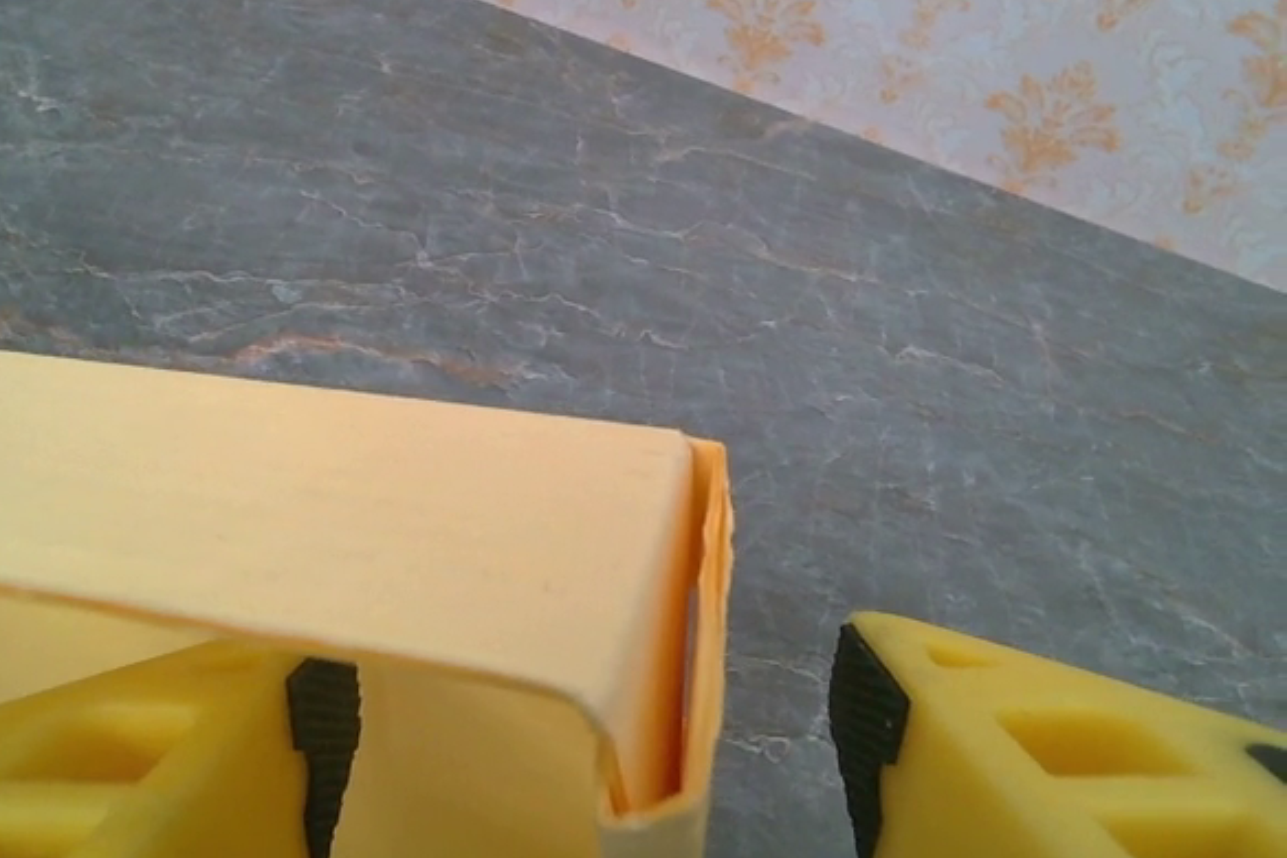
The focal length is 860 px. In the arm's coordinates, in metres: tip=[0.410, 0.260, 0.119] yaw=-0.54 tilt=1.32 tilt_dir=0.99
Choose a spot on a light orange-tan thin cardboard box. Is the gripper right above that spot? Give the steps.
Light orange-tan thin cardboard box: at (150, 546)
Going straight down, the gripper lands: below the image
Offset right in the image ≈ -0.044 m
Offset up in the image ≈ -0.001 m
Image right, in the arm's axes = (cos(yaw), sin(yaw)) = (cos(-0.54), sin(-0.54)) = (0.858, -0.514)
Image up, in the arm's axes = (-sin(yaw), cos(yaw)) = (0.514, 0.858)
Move = offset right * image right + offset up * image up = -0.044 * (0.858, -0.514) + (-0.001) * (0.514, 0.858) = (-0.038, 0.022) m
New position = tip + move = (0.410, 0.260) + (-0.038, 0.022) = (0.372, 0.282) m
Length of the move = sqrt((-0.038)^2 + 0.022^2) = 0.044 m
Lined up (within 0.02 m)? 0.044 >= 0.02, so no
